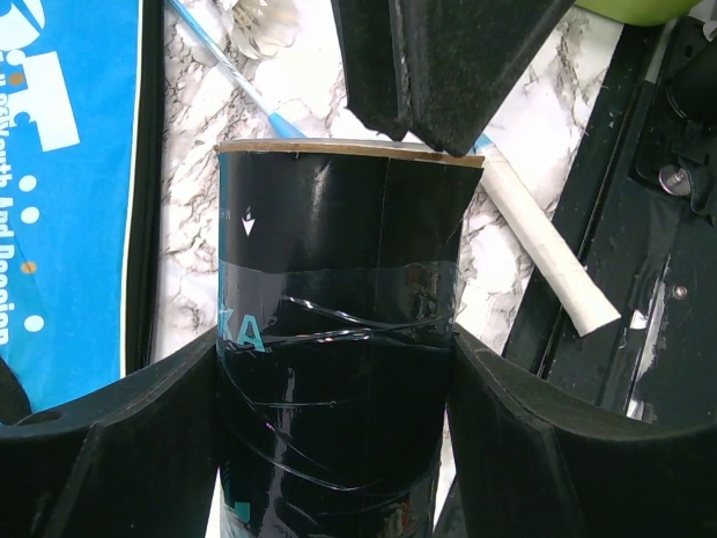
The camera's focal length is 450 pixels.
How far off is the black tube at [332, 249] from the spot at pixel [244, 374]? (in cm)
=> The spot at pixel [244, 374] and the black tube at [332, 249] are 4 centimetres apart.
From where this photo was taken, how far away is the spot at pixel [650, 402]? (in cm)
=> The distance between the camera and the spot at pixel [650, 402] comes out to 32 centimetres.
Tell me: the spot at pixel [337, 233] or the spot at pixel [608, 213], which is nearer the camera?
=> From the camera's viewpoint, the closer of the spot at pixel [337, 233] and the spot at pixel [608, 213] is the spot at pixel [337, 233].
Does the spot at pixel [592, 380] fall at a range of less than 20 centimetres from the camera?
=> no
What distance separates the black tube at [332, 249] from the camera? (in cm)
=> The distance from the camera to the black tube at [332, 249] is 9 centimetres.
